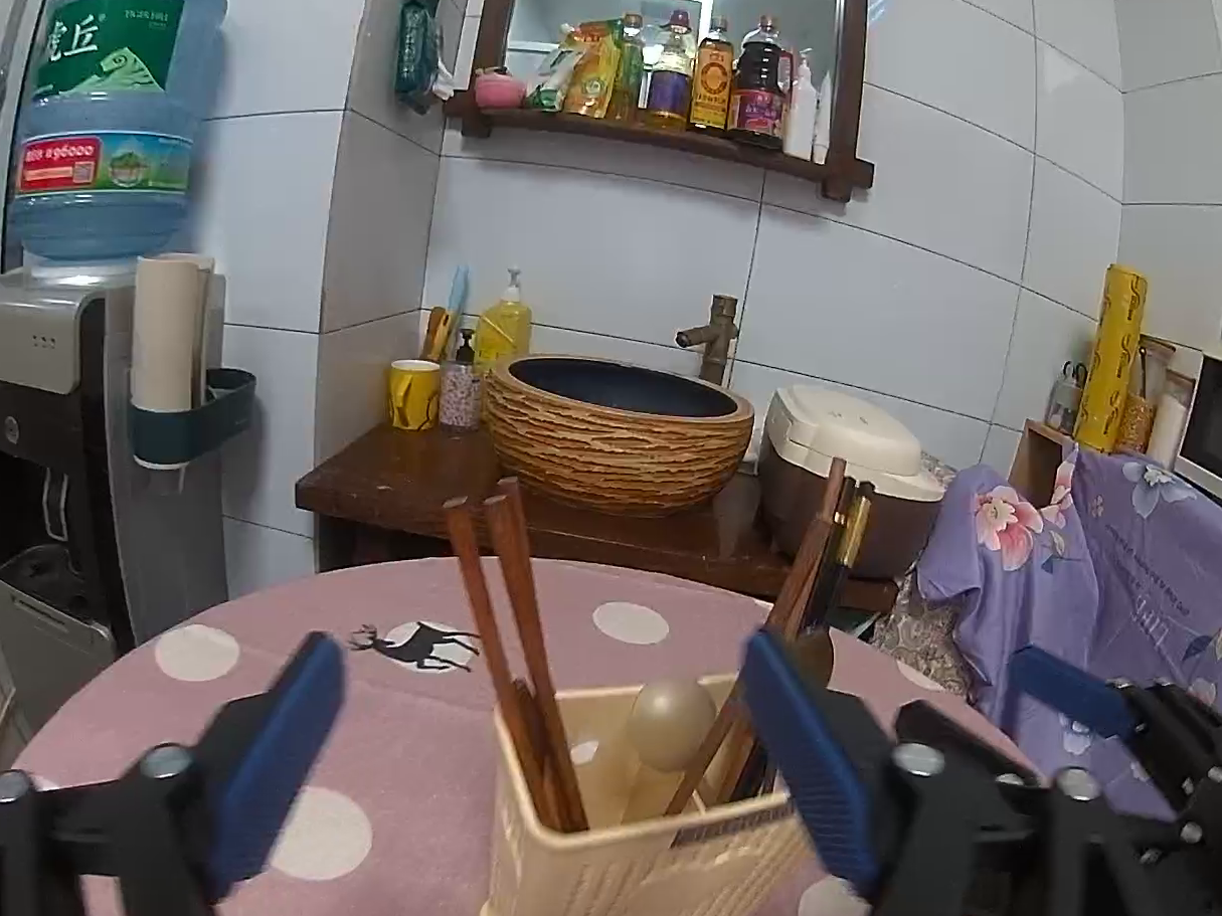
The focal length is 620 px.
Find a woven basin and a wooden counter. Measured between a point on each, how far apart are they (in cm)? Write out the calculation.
Woven basin: pixel (624, 430), depth ≈ 71.9 cm
Wooden counter: pixel (402, 481), depth ≈ 81.8 cm
Gap in the image plane ≈ 29.0 cm
Depth gap = 81.8 - 71.9 = 9.9 cm
Straight-line distance = √(gap in the image plane² + depth gap²) = √(29.0² + 9.9²) = 30.6 cm
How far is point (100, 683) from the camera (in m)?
0.356
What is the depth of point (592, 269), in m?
1.086
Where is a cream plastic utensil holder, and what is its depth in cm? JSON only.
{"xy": [634, 893], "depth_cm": 19.0}
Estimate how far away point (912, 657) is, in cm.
71.1
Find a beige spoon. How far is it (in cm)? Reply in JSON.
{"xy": [674, 727], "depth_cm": 23.1}
